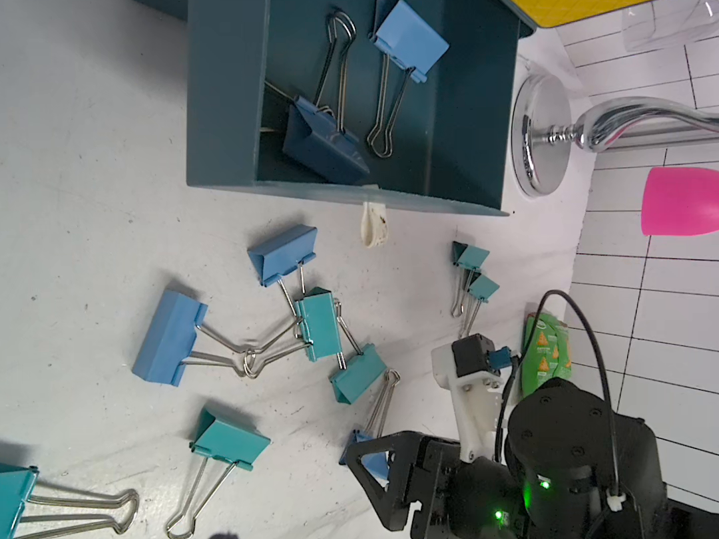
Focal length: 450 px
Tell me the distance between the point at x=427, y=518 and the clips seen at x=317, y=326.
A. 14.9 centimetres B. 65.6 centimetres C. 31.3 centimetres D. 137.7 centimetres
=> A
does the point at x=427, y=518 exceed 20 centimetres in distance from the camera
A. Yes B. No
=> A
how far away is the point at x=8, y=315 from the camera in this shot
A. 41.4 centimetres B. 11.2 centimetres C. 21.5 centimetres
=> C
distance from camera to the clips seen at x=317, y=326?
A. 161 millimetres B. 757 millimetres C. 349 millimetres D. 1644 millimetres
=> C
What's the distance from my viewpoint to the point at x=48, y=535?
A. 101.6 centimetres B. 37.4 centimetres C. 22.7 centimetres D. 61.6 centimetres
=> C
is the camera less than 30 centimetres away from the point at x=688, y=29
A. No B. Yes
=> A
